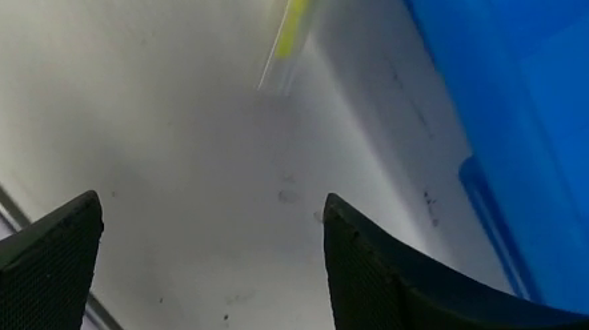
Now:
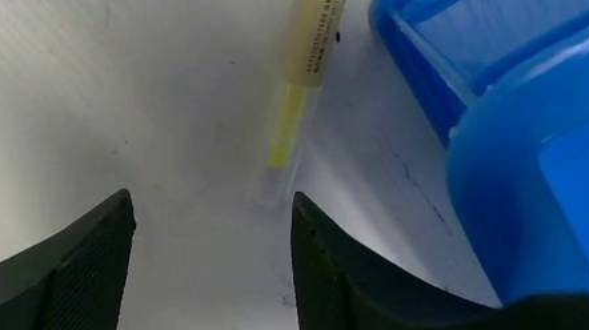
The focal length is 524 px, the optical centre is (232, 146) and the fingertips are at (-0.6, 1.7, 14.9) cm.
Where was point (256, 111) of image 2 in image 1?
[268, 7]
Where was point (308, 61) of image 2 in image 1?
out of view
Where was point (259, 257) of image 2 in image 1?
[261, 147]
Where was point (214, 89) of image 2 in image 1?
out of view
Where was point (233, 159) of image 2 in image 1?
[245, 50]
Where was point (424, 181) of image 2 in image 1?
[409, 84]
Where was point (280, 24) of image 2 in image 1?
out of view
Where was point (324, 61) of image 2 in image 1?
out of view
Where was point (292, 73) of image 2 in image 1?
out of view
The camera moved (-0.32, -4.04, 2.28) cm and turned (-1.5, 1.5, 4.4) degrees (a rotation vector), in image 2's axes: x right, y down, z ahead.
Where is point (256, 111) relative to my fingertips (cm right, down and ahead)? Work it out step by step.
Same point in image 1: (268, 7)
Lens distortion: small
Corrected for the turn = (268, 7) rotated by (1.5, -1.5, -4.4) degrees = (243, -9)
Shift in y = -9 − 111 = -120 px
Pixels from centre = -9 − 146 = -155 px
Depth = (focal length × move down − pixels from centre × move ahead) ÷ shift = (524 × (-4.04) − (-155) × 2.28) ÷ (-120) = (-2116.96 − (-353.4)) ÷ (-120) = -1763.56 ÷ (-120) = 14.7 cm
Right of the camera = (x − centre x) × depth ÷ focal length = (256 − 232) × 14.7 ÷ 524 = 0.7 cm
Down from the camera = (y − centre y) × depth ÷ focal length = (111 − 146) × 14.7 ÷ 524 = -1.0 cm
Offset = (right, down, depth) − fingertips = (0.7, -1.0, 14.7) − (-0.6, 1.7, 14.9) = (1.3, -2.7, -0.2) cm
Between the fingers? no
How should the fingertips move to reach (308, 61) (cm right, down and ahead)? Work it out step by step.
Same point in image 1: out of view, so can't triangulate
Depth by eye ≈ 13.1 cm
Right of the camera = (x − centre x) × depth ÷ focal length = (308 − 232) × 13.1 ÷ 524 = 1.9 cm
Down from the camera = (y − centre y) × depth ÷ focal length = (61 − 146) × 13.1 ÷ 524 = -2.1 cm
Offset = (right, down, depth) − fingertips = (1.9, -2.1, 13.1) − (-0.6, 1.7, 14.9) = (2.5, -3.8, -1.8) cm
Between the fingers? no
